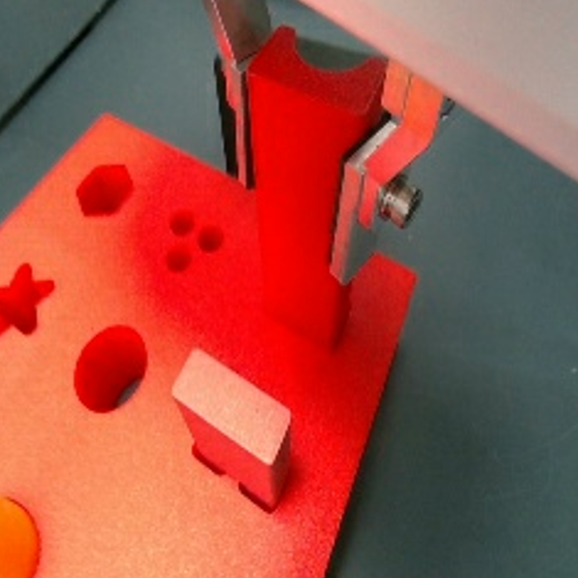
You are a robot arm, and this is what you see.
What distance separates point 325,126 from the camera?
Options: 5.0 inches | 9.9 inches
5.0 inches

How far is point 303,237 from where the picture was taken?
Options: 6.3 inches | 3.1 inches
6.3 inches

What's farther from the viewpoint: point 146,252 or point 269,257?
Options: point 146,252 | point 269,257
point 146,252

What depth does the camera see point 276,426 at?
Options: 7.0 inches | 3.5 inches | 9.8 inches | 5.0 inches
5.0 inches

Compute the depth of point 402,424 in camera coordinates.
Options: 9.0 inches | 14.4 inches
9.0 inches

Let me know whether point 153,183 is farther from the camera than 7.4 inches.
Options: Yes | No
Yes

